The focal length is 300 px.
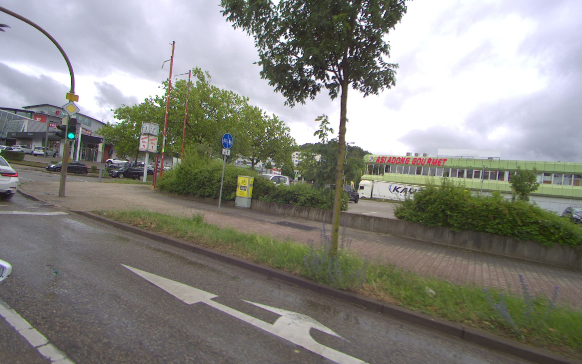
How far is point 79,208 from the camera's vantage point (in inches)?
386

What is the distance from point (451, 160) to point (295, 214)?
151ft

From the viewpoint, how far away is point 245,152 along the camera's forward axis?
121ft

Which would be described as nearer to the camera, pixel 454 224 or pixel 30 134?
pixel 454 224

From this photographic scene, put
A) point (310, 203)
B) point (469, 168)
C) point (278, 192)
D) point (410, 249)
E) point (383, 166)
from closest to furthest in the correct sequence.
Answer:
point (410, 249)
point (310, 203)
point (278, 192)
point (469, 168)
point (383, 166)

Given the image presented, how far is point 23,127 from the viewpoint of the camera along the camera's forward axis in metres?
70.3

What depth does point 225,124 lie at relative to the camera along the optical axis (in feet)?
103

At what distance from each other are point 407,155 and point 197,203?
48.8m

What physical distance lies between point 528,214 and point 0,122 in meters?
107

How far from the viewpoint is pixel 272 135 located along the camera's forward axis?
42.4 meters

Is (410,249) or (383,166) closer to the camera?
(410,249)

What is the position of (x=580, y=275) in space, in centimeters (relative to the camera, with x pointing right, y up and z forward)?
(712, -204, 739)

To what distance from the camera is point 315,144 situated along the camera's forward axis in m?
5.77

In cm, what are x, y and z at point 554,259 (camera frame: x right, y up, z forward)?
(738, -187, 842)

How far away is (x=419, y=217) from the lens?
10.4 metres

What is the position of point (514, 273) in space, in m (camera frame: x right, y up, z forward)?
(5.15, -1.86, 6.93)

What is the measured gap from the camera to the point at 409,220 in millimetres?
10530

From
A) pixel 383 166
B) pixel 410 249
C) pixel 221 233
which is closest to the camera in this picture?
pixel 221 233

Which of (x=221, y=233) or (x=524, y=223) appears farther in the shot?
(x=524, y=223)

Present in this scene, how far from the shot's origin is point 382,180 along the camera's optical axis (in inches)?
2200

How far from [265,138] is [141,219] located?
3398 cm

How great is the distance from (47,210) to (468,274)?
1146cm

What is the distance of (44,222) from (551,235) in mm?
13305
